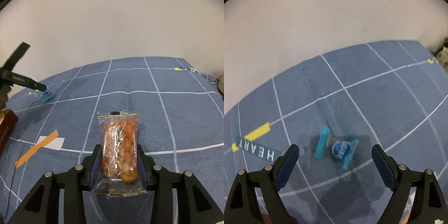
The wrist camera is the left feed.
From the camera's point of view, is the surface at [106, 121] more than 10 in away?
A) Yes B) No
B)
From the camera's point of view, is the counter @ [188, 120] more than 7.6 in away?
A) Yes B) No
B)
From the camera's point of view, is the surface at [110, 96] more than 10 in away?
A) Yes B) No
B)
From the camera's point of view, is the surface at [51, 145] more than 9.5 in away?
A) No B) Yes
A)
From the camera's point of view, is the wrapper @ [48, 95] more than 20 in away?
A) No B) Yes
A)
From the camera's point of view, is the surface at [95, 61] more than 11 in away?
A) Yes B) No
A)
